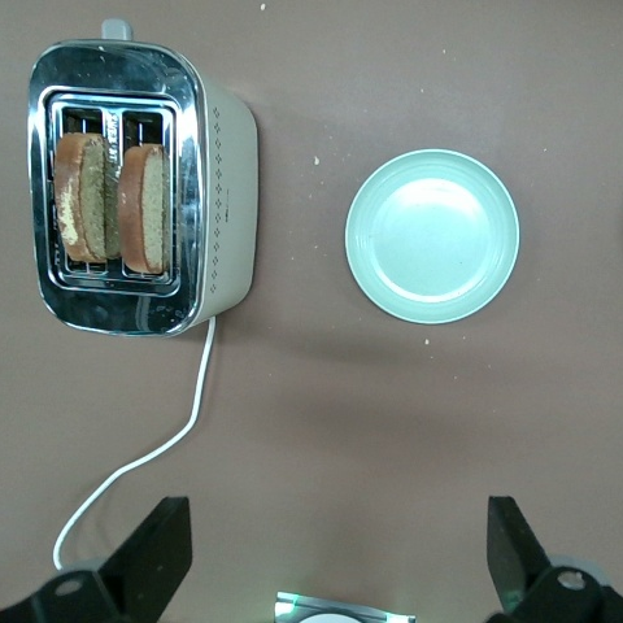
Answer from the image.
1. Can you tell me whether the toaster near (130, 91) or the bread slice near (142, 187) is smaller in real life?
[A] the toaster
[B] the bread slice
[B]
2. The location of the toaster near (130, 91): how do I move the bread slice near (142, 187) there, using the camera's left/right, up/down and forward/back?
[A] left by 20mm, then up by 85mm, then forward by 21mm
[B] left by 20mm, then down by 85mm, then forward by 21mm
[A]
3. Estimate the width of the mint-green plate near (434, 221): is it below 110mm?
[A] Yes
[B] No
[B]
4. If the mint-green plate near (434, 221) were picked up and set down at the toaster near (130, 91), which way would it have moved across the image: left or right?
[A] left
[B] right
[A]
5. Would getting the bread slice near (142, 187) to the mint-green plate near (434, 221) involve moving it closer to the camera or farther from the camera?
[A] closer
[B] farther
[B]
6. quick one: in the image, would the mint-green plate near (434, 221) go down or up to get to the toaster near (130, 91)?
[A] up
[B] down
[A]
